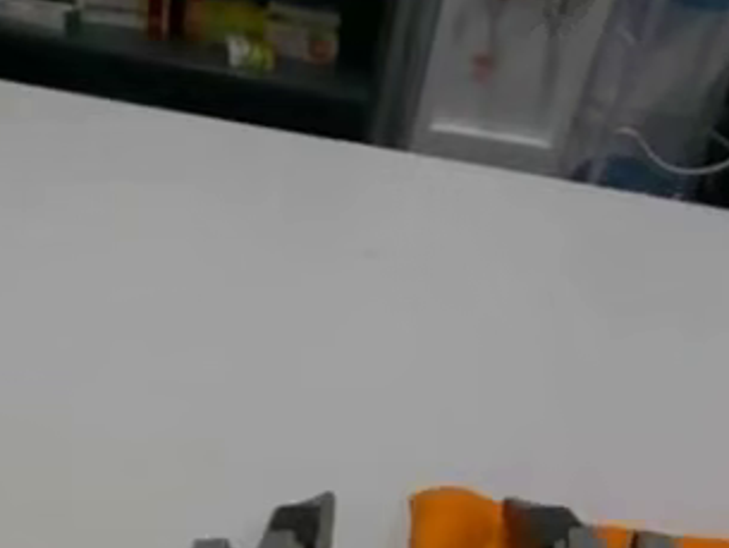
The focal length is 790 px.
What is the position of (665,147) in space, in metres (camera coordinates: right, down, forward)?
(0.646, -0.269, 1.688)

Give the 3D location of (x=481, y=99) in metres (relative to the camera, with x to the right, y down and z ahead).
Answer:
(0.219, -0.321, 1.485)

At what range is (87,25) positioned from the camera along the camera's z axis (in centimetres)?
150.6

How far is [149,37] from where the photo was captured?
1.51m

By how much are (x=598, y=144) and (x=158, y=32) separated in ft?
3.02

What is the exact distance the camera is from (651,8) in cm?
151.2

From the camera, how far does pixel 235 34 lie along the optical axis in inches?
60.06

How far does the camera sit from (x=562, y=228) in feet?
1.30

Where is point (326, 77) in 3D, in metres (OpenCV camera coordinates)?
(-0.073, -0.372, 1.542)

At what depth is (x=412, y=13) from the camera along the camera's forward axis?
147.6 cm

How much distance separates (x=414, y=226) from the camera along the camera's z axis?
37.5cm

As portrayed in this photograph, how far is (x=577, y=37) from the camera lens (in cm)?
143.6

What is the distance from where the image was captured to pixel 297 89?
152.0 centimetres
